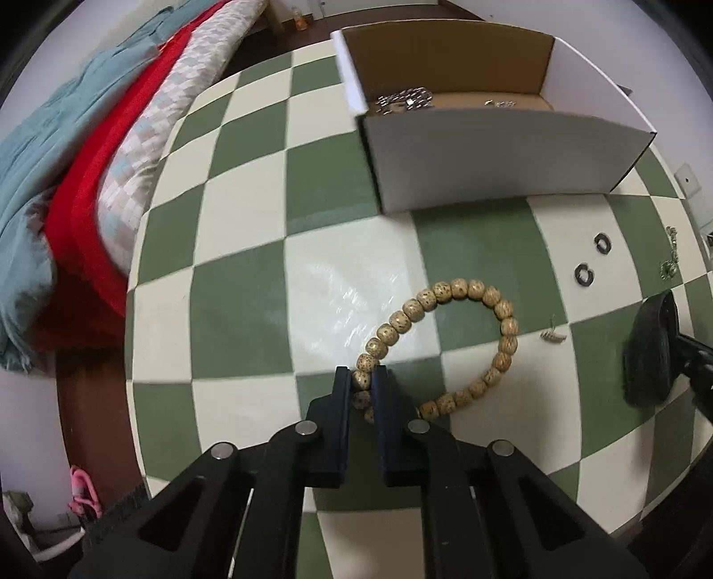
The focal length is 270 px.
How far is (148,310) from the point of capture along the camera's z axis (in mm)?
164

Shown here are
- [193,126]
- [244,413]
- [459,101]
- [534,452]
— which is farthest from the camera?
[193,126]

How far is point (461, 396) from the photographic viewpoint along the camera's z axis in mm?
114

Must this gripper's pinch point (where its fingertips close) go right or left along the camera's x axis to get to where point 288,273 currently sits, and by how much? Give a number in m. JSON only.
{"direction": "left", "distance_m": 0.039}

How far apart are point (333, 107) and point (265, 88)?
4.17 inches

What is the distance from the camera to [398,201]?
0.135 m

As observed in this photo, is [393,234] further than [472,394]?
Yes

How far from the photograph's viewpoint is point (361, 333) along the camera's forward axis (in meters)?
0.133

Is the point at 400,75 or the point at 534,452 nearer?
the point at 534,452

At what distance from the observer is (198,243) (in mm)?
168

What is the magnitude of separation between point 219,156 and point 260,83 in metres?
0.120

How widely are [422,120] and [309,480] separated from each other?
124mm

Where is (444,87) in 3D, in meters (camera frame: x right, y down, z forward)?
(0.067, -0.169, 0.158)

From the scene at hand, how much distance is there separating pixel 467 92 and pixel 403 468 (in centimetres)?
24.8

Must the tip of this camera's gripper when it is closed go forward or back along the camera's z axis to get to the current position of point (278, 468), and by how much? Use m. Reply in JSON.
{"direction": "back", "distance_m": 0.071}

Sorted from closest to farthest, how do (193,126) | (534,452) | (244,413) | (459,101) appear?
1. (534,452)
2. (244,413)
3. (459,101)
4. (193,126)

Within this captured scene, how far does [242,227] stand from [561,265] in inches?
7.69

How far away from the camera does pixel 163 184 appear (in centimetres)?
20.0

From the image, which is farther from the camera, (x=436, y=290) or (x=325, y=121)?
(x=325, y=121)

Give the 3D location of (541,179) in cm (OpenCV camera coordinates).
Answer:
(10.1, -6.8, 11.6)

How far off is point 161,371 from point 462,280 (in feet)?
0.648

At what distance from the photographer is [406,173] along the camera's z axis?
0.113 meters

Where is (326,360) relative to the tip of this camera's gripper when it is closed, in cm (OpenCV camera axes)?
(-1.6, -0.6, 0.2)

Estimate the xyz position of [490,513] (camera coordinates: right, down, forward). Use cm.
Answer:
(3.5, 5.7, 5.0)

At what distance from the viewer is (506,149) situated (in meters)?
0.096

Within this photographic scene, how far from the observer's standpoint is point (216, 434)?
0.133m

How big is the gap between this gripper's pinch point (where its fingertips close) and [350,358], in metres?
0.008
